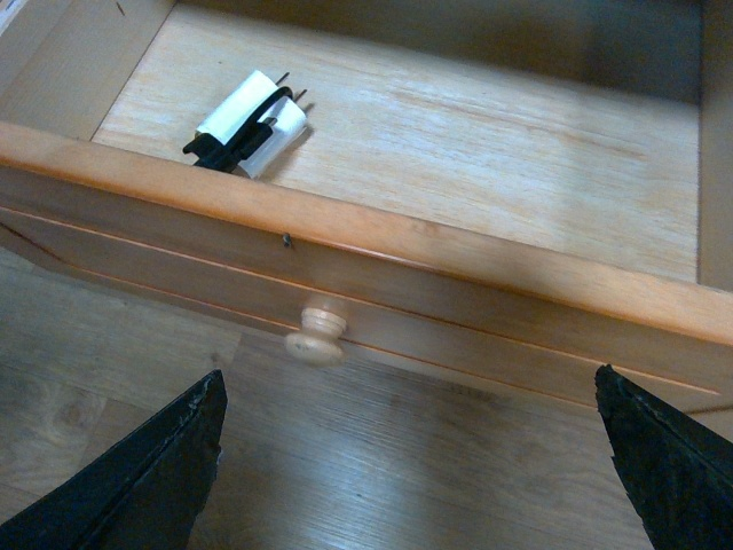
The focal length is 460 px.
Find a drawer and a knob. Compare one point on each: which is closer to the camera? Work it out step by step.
Drawer: pixel (480, 257), depth ≈ 11.4 cm
Knob: pixel (315, 335), depth ≈ 16.6 cm
Compare the depths: 11.4 < 16.6
Answer: drawer
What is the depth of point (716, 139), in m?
0.232
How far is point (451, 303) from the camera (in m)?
0.131
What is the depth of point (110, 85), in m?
0.260
